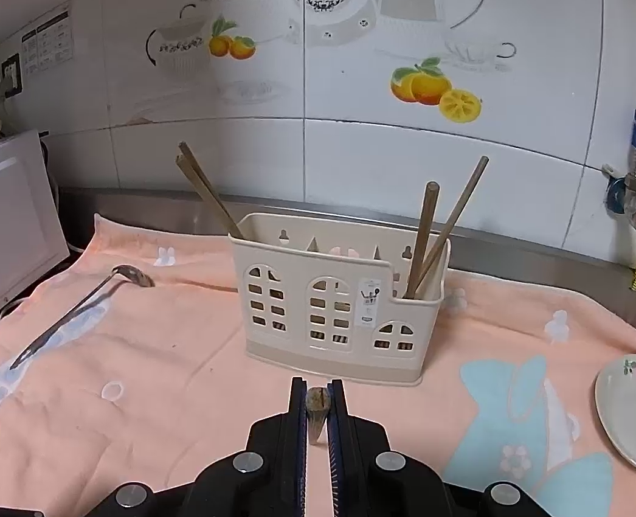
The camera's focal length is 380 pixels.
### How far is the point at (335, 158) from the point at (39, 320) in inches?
around 18.0 inches

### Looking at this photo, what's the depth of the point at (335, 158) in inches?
around 17.1 inches

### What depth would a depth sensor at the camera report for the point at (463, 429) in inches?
around 12.2 inches

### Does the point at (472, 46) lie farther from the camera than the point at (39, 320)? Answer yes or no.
no

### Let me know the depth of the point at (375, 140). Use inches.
around 16.1 inches

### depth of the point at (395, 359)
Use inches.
around 13.6 inches

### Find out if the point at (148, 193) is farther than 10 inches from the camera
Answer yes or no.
yes

